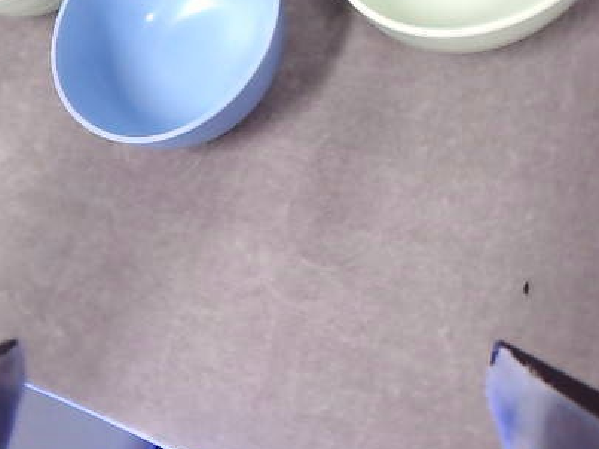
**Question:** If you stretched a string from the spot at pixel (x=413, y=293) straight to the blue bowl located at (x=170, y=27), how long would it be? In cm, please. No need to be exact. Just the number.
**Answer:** 22

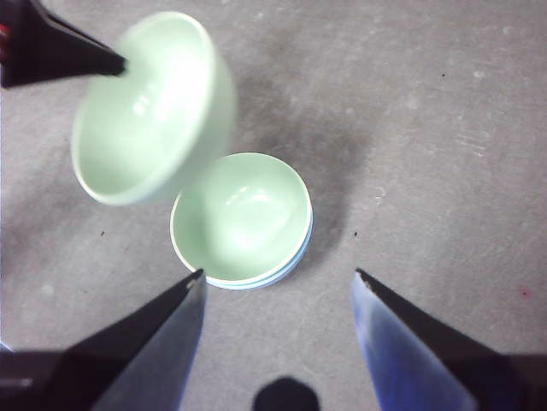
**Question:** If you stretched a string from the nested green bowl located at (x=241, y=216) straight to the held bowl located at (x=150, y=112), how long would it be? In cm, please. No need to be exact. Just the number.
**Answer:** 15

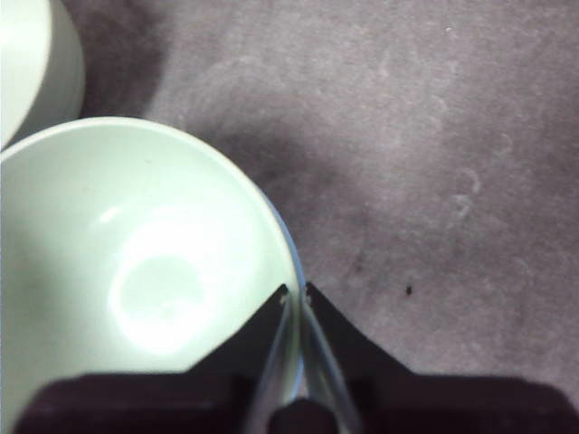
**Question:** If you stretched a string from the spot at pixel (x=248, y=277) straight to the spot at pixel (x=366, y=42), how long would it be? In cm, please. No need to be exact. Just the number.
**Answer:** 13

